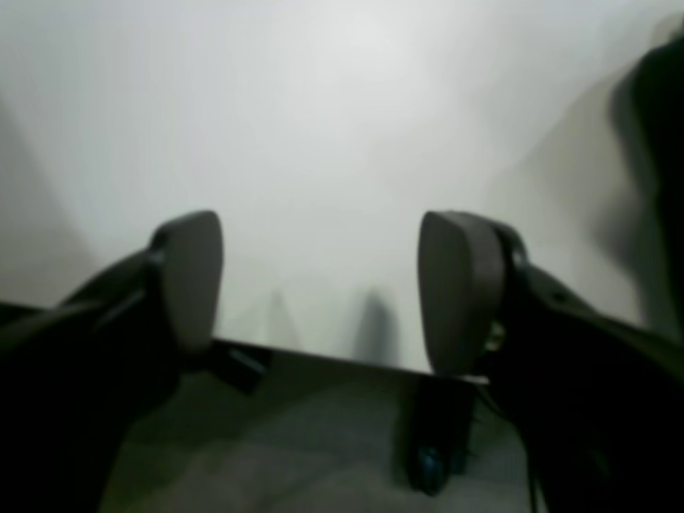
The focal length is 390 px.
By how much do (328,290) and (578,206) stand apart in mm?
104

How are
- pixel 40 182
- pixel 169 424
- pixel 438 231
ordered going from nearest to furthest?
1. pixel 438 231
2. pixel 40 182
3. pixel 169 424

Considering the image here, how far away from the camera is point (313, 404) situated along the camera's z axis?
0.925 m

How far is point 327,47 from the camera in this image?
14.5 cm

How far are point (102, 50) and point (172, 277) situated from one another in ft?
0.375

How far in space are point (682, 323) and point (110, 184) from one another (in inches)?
9.10

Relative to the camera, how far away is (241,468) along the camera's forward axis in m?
0.922

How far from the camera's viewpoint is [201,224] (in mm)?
94

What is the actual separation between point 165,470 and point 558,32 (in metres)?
1.099

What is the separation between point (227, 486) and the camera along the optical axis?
921 millimetres

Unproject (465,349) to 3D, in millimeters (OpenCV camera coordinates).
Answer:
(25, 19, 81)

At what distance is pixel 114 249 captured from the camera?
0.146 metres

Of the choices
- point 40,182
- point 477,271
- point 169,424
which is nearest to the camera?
point 477,271

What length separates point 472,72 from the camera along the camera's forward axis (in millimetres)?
149

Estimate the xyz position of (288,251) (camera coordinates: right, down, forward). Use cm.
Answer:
(-2.1, -0.2, 15.0)

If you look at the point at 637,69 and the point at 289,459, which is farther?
the point at 289,459

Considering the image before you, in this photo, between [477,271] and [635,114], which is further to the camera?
[635,114]

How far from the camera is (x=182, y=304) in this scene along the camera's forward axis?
82 millimetres

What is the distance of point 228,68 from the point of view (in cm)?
14.3

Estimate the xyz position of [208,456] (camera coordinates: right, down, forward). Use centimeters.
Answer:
(-32.5, 48.5, 91.7)

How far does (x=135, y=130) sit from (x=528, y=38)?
152 millimetres

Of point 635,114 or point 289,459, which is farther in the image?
point 289,459

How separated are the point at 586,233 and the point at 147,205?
0.172 meters
